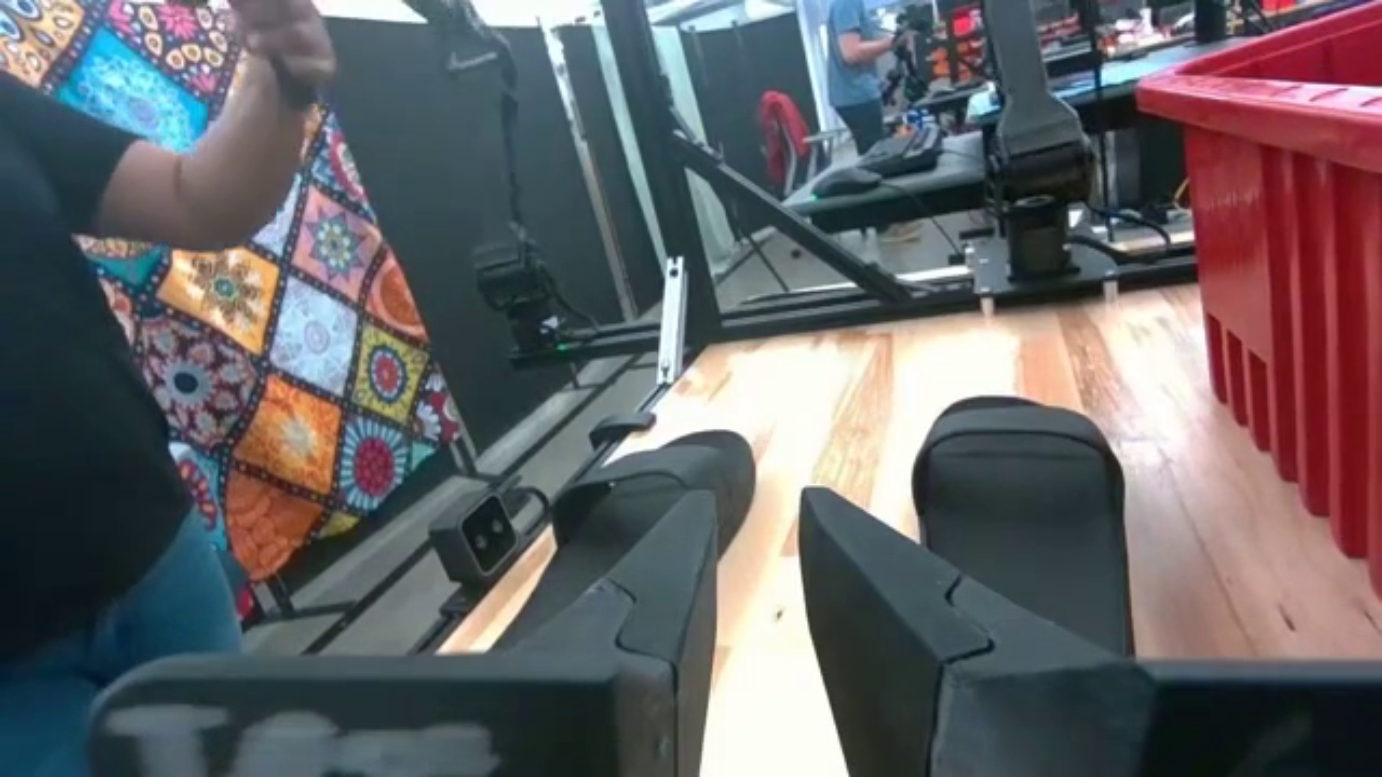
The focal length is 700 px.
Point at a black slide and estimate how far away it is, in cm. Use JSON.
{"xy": [1020, 473], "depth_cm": 35.5}
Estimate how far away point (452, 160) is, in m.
2.749
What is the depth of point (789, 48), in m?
3.958
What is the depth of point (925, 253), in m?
0.848
